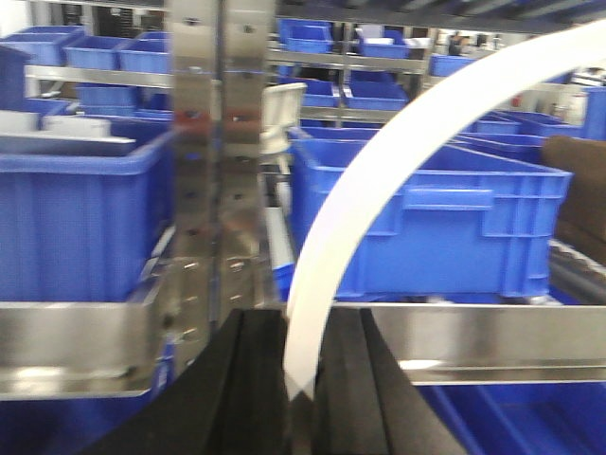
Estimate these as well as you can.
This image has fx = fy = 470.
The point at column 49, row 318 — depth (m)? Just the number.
0.477
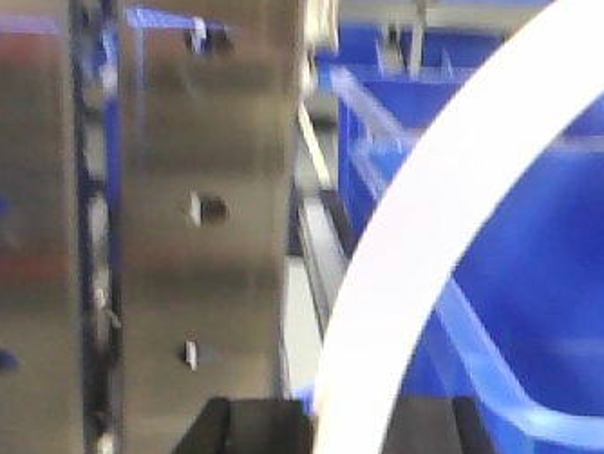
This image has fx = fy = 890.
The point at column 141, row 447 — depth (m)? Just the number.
0.273
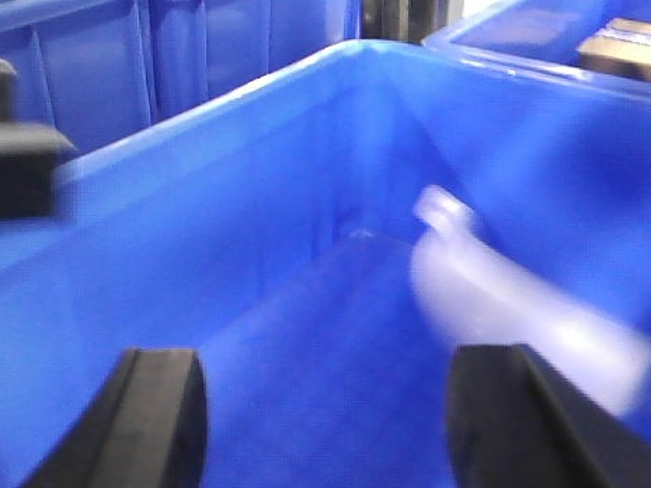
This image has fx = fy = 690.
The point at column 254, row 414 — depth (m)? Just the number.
0.413
